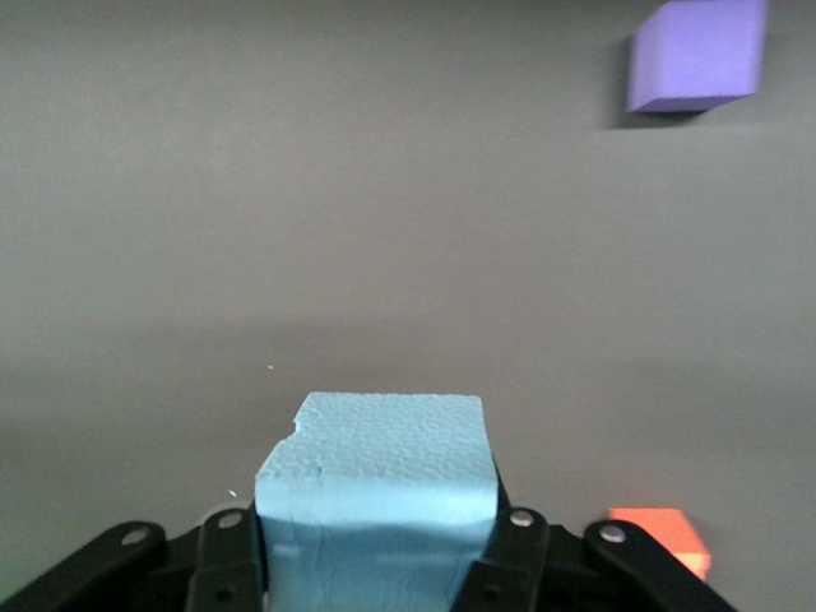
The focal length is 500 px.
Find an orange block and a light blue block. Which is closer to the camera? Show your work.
Orange block: at (667, 525), depth: about 43.7 cm
Light blue block: at (378, 496), depth: about 11.3 cm
Depths: 11.3 < 43.7
Answer: light blue block
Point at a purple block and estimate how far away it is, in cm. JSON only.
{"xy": [698, 47], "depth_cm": 32.5}
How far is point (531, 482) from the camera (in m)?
0.468
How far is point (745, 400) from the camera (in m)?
0.428
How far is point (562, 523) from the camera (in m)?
0.473
